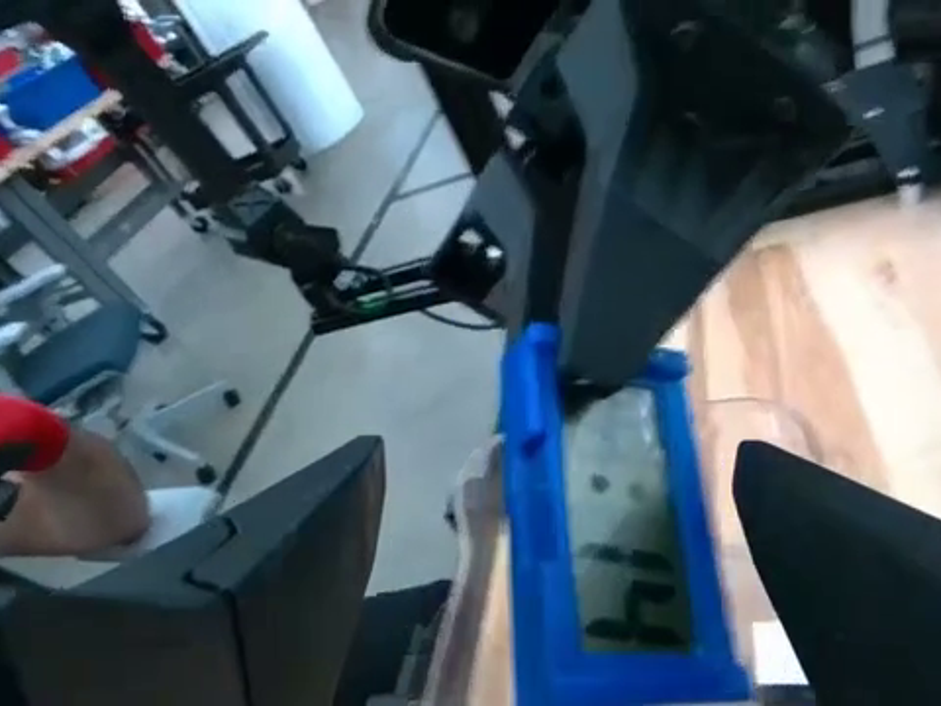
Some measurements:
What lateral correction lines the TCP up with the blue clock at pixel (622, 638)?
0.8 centimeters to the right.
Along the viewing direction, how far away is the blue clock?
9.8 centimeters.
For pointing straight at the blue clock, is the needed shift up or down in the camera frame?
Down.
